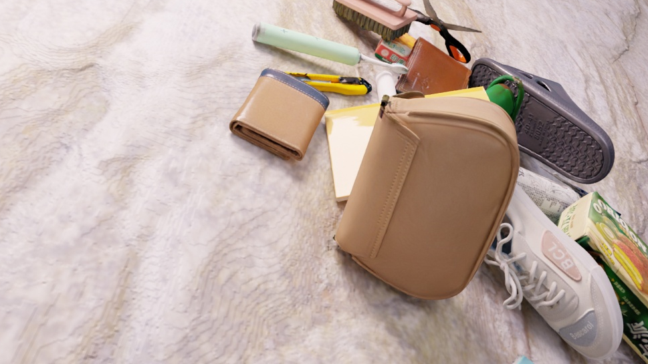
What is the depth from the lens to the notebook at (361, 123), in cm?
72.2
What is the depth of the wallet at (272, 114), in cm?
70.2
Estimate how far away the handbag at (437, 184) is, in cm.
60.0
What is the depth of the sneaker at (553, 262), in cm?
68.7
